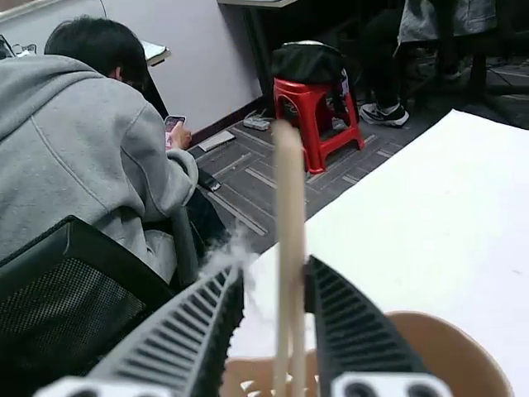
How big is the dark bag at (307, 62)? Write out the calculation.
Real span ≈ 33.9 cm
Endpoints: (272, 62), (345, 62)
Apparent span = 345 − 272 = 73 px
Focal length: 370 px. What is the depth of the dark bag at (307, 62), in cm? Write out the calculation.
Depth = focal length × real span ÷ apparent span = 370 × 33.9 ÷ 73 = 171.8 cm
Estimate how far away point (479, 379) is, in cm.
17.1
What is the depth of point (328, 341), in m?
0.090
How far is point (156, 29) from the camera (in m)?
1.904
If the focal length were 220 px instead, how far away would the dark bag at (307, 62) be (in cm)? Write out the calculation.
Depth = focal length × real span ÷ apparent span = 220 × 33.9 ÷ 73 = 102.2 cm
